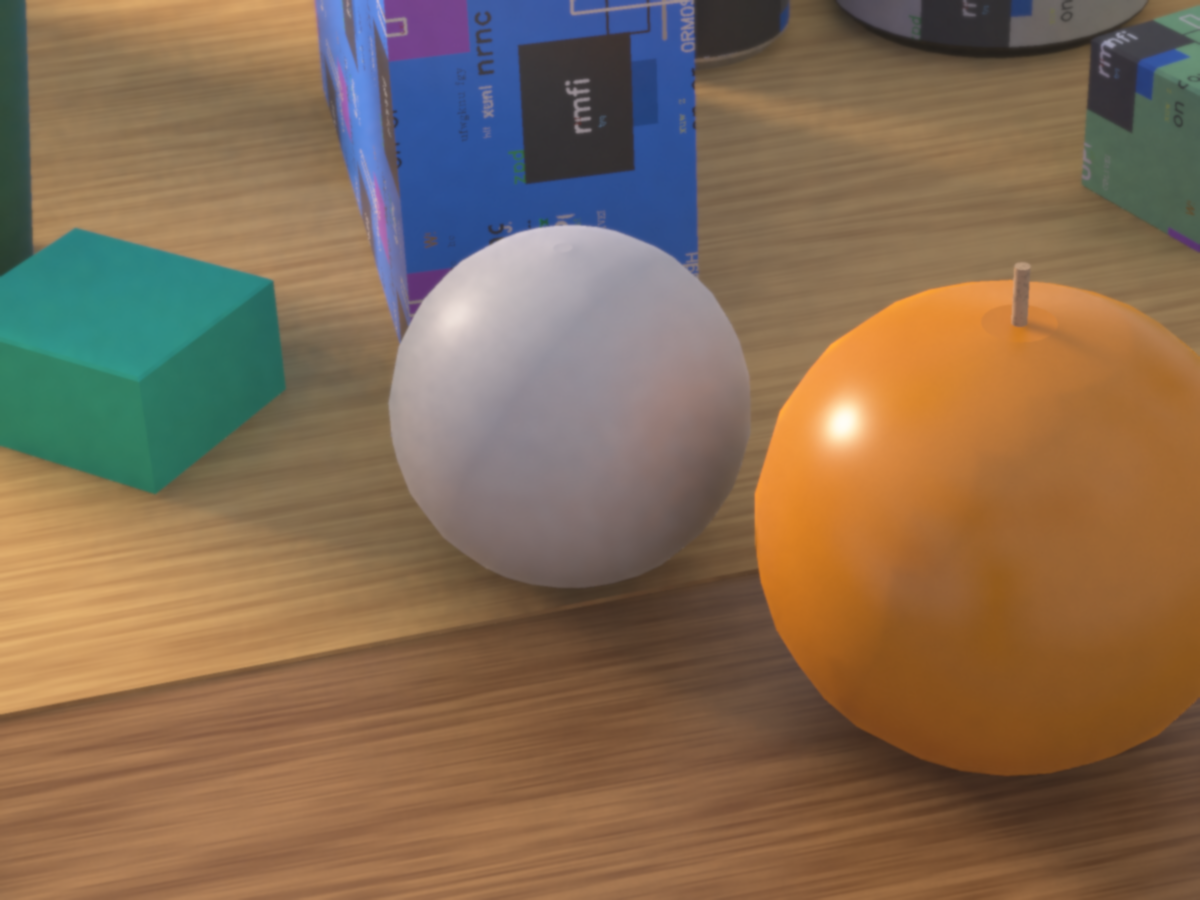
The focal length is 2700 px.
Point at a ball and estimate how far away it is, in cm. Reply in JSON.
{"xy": [570, 407], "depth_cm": 45.7}
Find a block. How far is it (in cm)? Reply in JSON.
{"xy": [131, 357], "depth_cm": 52.2}
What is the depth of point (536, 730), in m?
0.465
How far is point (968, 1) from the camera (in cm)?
67.6
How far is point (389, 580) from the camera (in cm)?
50.3
